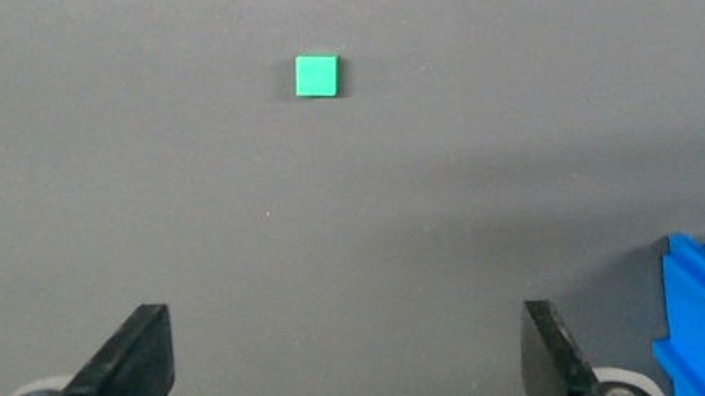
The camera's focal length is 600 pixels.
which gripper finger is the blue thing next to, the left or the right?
the right one

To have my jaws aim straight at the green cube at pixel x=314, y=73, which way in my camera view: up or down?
up

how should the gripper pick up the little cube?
pinch it gently by two opposite sides

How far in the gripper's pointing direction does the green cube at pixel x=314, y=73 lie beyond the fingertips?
approximately 39.8 cm

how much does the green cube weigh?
i can't tell its weight from a photo.

